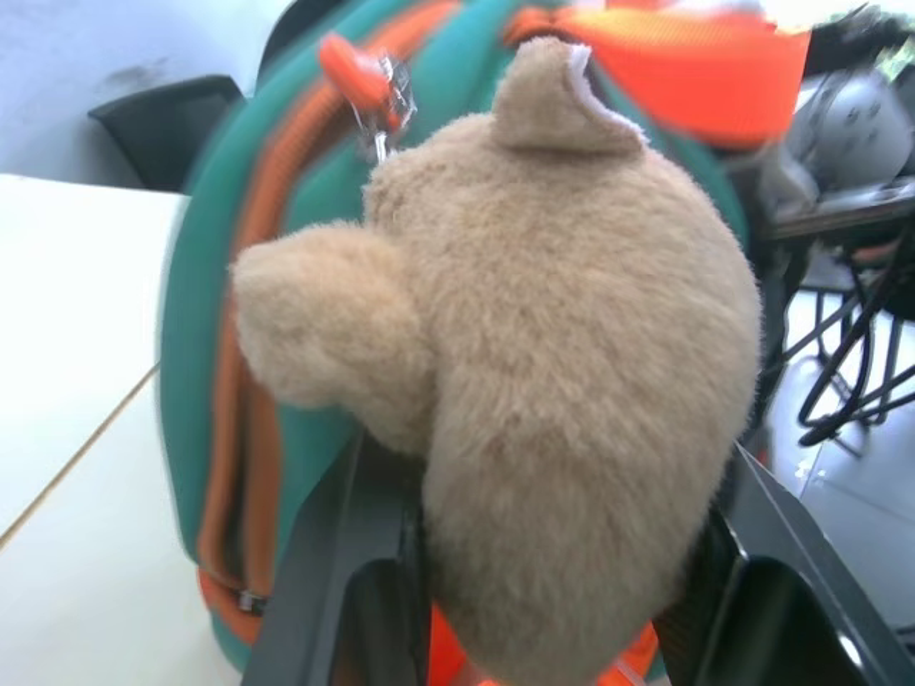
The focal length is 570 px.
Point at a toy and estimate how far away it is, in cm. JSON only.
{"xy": [556, 415], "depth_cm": 5.8}
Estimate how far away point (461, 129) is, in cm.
7.5
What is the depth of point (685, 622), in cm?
6.7
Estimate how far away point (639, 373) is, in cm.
6.0
